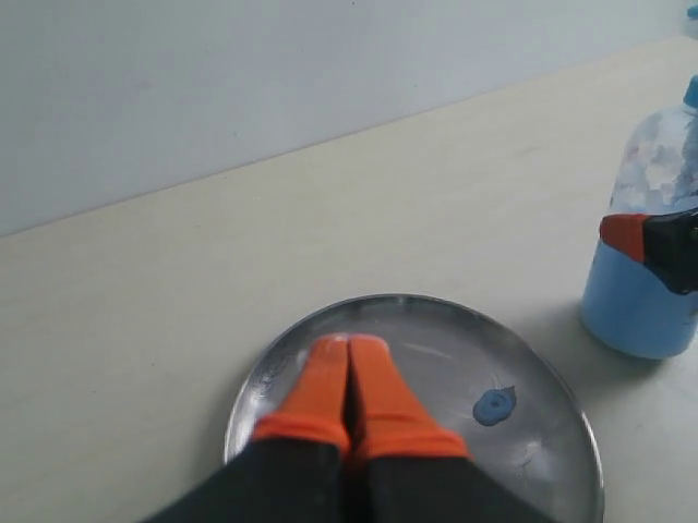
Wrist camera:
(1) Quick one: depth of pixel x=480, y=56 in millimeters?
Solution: 699 mm.
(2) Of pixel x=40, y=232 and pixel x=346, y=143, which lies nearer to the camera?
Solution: Pixel x=40, y=232.
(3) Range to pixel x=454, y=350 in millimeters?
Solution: 445 mm.
